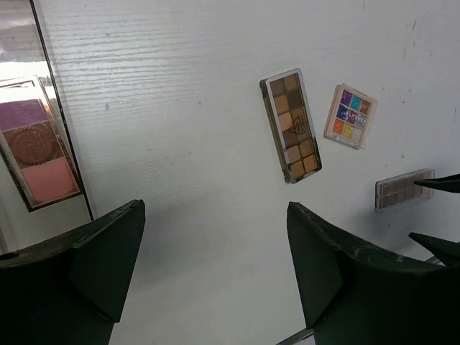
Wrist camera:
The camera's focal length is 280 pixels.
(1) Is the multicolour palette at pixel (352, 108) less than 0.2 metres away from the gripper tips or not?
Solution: no
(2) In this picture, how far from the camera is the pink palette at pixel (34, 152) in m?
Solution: 0.237 metres.
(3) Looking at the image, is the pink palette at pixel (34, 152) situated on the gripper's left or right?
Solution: Left for the pink palette at pixel (34, 152).
